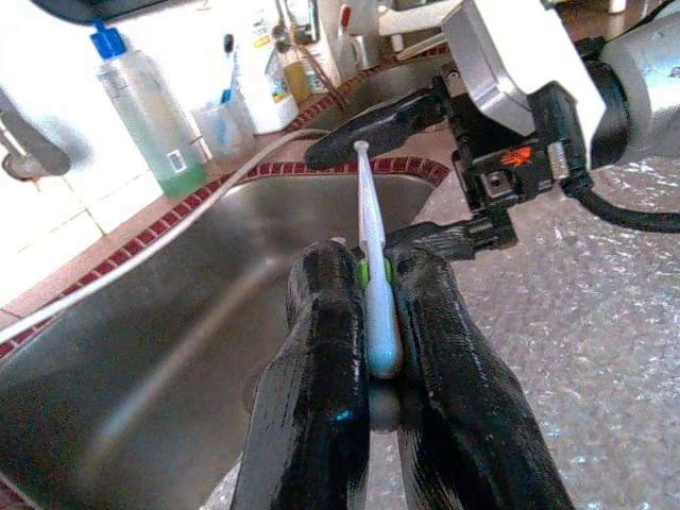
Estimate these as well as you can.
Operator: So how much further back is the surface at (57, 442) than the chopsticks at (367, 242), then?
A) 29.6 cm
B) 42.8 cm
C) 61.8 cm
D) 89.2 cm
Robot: A)
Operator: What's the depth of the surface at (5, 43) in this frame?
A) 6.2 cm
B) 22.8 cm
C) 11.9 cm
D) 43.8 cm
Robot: D)
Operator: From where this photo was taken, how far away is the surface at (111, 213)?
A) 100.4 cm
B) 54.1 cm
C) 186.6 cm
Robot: B)
